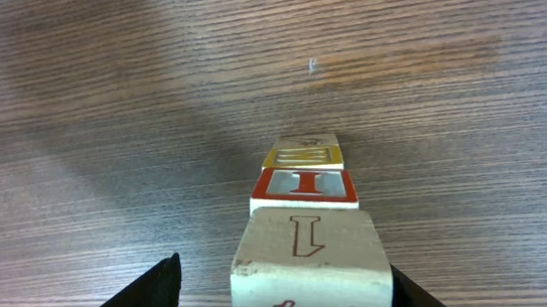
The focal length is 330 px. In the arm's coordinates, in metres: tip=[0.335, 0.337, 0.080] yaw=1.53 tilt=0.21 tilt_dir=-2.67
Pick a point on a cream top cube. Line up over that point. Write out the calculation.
Cream top cube: pixel (308, 262)
Spot straight below the gripper: (292, 179)
Gap right in the image ≈ 0.010 m
Gap up in the image ≈ 0.022 m (measured in the arm's xy plane; from this camera angle, the point appears below the landing spot)
Image right, in the arm's axes = (cos(yaw), sin(yaw)) = (cos(1.53), sin(1.53)) = (0.041, 0.999)
Image up, in the arm's axes = (-sin(yaw), cos(yaw)) = (-0.999, 0.041)
Move = gap right × image right + gap up × image up = 0.010 × (0.041, 0.999) + 0.022 × (-0.999, 0.041) = (-0.022, 0.011) m
New position = tip + move = (0.335, 0.337) + (-0.022, 0.011) = (0.313, 0.348) m
Distance to move = √((-0.022)² + 0.011²) = 0.025 m
Already lined up (within 0.02 m)? 0.025 ≥ 0.02, so no
